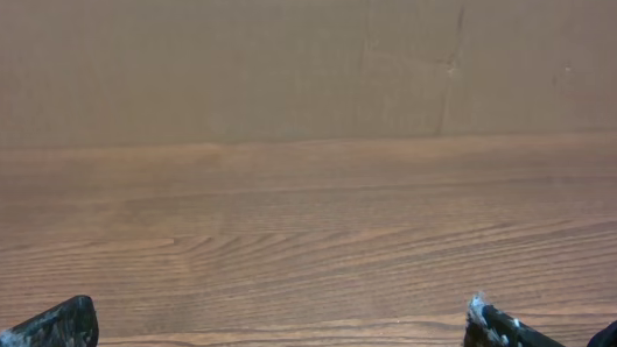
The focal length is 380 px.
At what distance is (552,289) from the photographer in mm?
343

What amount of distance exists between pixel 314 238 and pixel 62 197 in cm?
32.3

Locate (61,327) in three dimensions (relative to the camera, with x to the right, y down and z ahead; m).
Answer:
(-0.053, 0.033, 0.076)

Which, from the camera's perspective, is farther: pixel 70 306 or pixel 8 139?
pixel 8 139

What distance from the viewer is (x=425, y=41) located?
0.594 meters

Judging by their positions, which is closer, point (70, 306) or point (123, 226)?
point (70, 306)

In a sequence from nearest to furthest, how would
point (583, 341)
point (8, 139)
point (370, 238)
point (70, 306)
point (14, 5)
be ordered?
point (70, 306) < point (583, 341) < point (370, 238) < point (14, 5) < point (8, 139)

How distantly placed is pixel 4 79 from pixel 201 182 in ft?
1.134

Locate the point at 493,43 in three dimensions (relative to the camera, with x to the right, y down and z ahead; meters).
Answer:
(0.287, -0.202, 0.609)

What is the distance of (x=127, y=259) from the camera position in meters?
0.359

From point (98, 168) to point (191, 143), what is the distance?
0.145 metres

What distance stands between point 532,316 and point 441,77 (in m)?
0.410

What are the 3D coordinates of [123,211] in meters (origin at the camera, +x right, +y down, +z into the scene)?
(-0.219, 0.045, 0.433)

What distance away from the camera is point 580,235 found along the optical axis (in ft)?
1.362

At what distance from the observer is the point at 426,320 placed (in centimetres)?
30.7

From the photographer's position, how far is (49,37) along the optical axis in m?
0.519

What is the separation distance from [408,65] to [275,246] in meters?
0.380

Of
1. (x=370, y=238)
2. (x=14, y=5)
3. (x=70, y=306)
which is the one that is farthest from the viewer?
(x=14, y=5)

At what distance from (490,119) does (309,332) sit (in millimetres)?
530

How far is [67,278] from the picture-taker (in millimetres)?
332

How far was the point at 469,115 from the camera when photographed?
0.657 meters

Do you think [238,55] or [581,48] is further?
[581,48]

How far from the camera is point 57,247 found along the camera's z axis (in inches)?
14.61
